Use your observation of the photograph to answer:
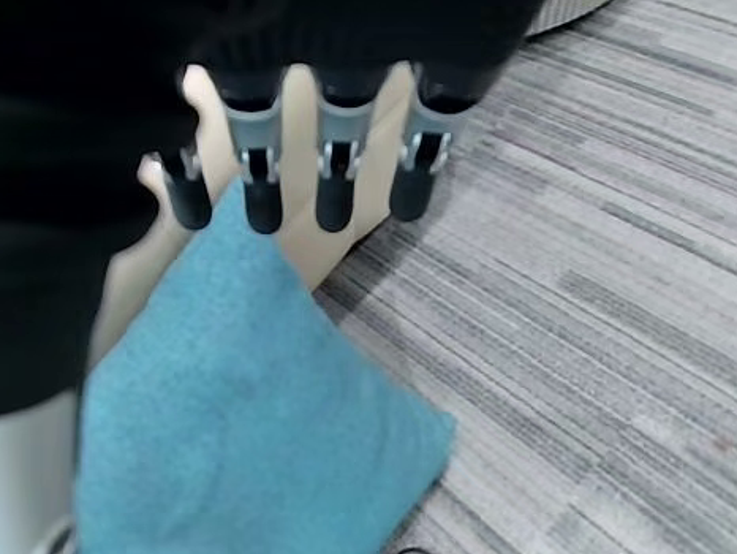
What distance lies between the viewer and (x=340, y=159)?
18.0 centimetres

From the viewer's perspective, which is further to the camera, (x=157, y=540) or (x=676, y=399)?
(x=676, y=399)

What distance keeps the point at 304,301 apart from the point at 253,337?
0.197ft

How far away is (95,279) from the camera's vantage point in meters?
0.06

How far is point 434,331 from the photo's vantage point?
701 millimetres

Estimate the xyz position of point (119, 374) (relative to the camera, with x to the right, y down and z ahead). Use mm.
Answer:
(-190, 74, 358)

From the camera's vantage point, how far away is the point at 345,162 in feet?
0.60

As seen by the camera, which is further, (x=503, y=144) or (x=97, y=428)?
(x=503, y=144)

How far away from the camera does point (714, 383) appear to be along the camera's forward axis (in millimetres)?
637

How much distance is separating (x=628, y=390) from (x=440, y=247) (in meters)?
0.30

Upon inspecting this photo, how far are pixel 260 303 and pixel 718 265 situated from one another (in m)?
0.62

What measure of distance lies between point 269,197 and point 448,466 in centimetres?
51.9

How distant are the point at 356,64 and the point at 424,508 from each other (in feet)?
1.95

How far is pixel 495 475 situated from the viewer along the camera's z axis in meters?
0.60

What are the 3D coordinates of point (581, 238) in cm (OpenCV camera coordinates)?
(29.3, -5.2, 75.0)

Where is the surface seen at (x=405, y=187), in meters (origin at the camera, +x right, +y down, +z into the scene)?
(0.011, -0.028, 0.163)

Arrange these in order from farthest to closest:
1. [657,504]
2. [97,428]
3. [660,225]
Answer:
[660,225], [657,504], [97,428]

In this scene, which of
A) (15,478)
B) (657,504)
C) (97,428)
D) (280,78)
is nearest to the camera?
(15,478)

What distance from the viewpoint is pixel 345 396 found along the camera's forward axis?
49.1cm

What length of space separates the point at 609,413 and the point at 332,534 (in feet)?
1.18

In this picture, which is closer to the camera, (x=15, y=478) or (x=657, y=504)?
(x=15, y=478)

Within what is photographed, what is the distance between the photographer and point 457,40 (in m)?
0.08

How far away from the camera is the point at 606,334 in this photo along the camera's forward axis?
2.218 feet
